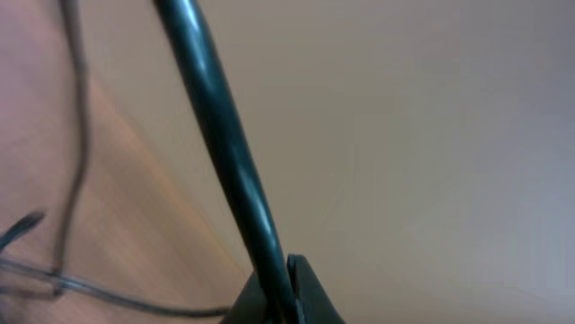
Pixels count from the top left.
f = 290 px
- nearer the camera, the spot at pixel (352, 208) or the spot at pixel (360, 37): The spot at pixel (360, 37).
- which farther the spot at pixel (339, 293) vs the spot at pixel (119, 26): The spot at pixel (339, 293).
- range to the spot at pixel (410, 91): 40.0 centimeters.
- estimated depth of the spot at pixel (296, 183): 48.9 centimeters.
